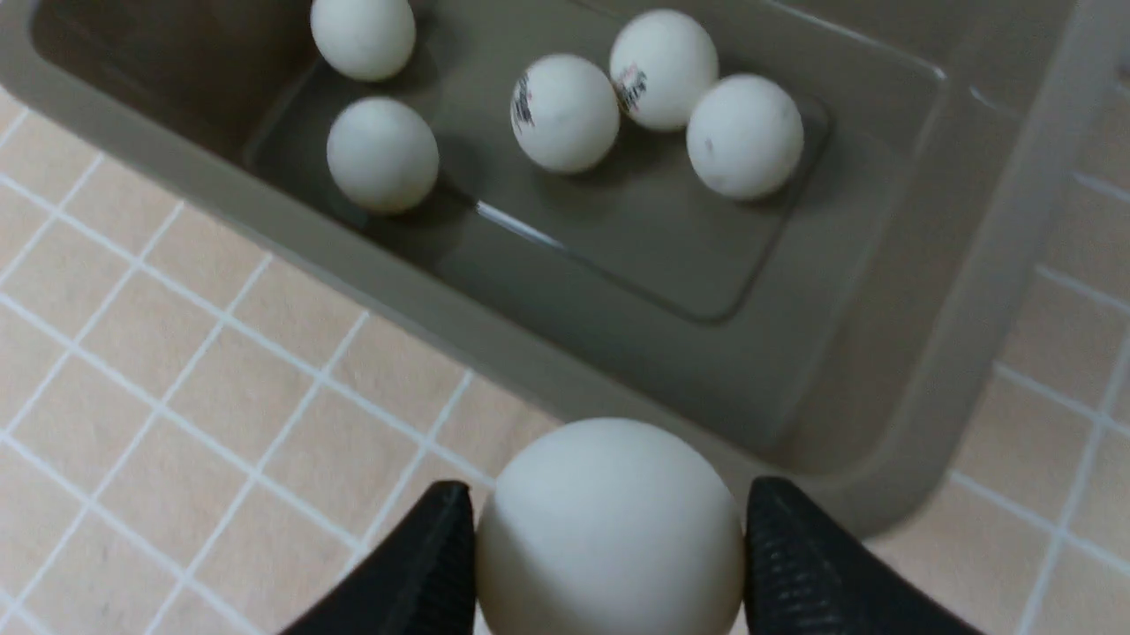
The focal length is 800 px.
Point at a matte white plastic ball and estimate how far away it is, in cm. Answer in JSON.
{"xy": [610, 552], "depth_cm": 9.9}
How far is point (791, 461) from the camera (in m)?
0.237
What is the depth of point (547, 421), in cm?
27.9
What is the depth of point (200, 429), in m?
0.293
